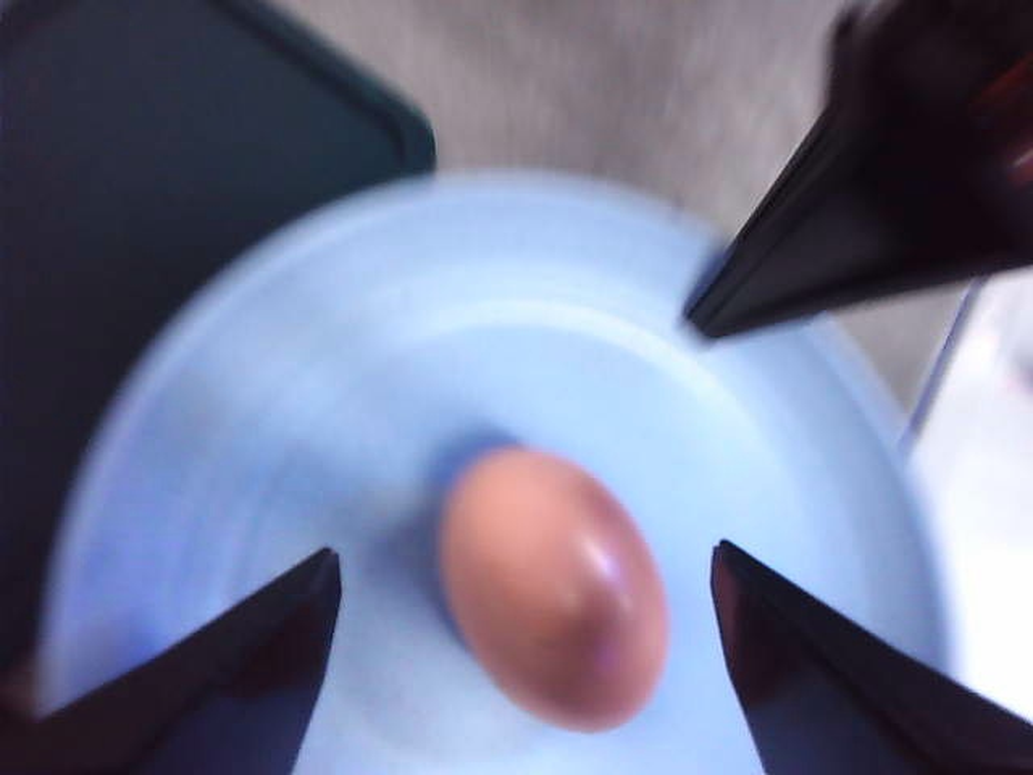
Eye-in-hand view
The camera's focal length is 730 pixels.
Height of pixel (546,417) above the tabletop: 52 mm
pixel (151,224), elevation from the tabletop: 0 mm
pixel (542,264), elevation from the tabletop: 59 mm
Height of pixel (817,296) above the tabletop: 128 mm
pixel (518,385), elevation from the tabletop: 51 mm
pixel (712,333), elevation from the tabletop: 102 mm
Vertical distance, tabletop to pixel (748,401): 48 mm
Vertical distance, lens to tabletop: 259 mm
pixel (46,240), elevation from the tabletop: 0 mm
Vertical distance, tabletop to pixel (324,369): 54 mm
